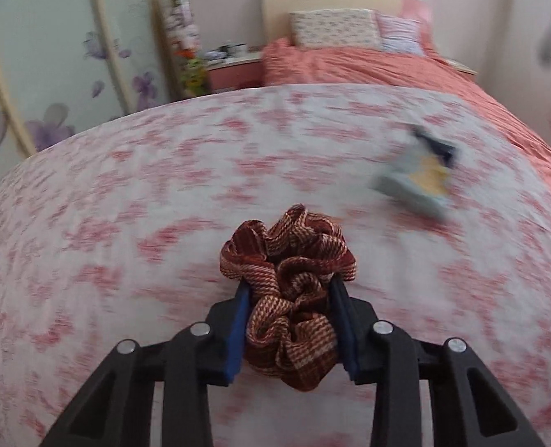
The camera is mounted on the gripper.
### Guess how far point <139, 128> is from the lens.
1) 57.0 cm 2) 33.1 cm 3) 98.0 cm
2) 33.1 cm

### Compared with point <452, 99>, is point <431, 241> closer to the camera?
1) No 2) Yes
2) Yes

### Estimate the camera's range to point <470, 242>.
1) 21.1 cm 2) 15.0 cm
2) 15.0 cm

